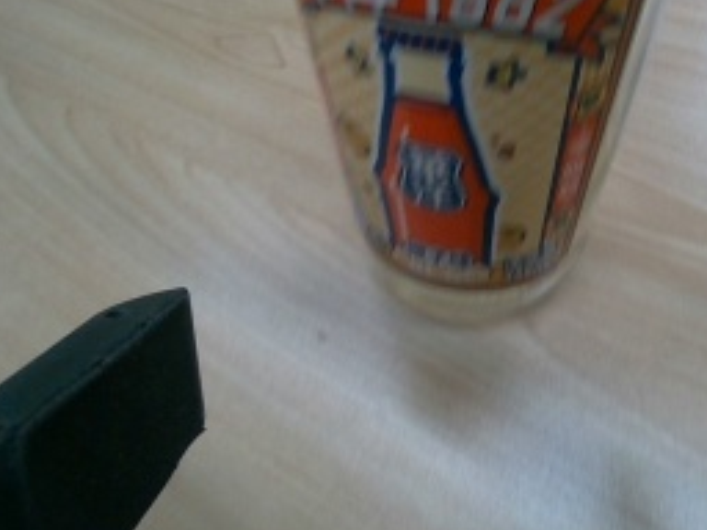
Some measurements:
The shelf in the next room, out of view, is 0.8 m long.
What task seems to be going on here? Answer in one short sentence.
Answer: The gripper may be moving in to pick up the decorated container, though the photo alone doesn't make that certain.
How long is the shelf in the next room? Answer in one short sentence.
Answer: The shelf in the next room is 0.8 m long.
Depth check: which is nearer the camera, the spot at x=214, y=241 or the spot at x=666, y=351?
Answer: The spot at x=666, y=351.
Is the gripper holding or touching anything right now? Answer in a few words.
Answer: Nothing that can be seen.
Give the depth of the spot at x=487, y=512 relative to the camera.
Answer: 5.2 inches.
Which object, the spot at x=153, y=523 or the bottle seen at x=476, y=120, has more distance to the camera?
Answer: The spot at x=153, y=523.
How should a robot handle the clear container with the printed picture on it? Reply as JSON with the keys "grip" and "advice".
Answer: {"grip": "gentle but firm, around the sides", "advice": "Keep it upright and avoid squeezing hard, as it may be breakable or slippery."}
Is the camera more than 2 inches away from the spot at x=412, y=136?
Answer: Yes.
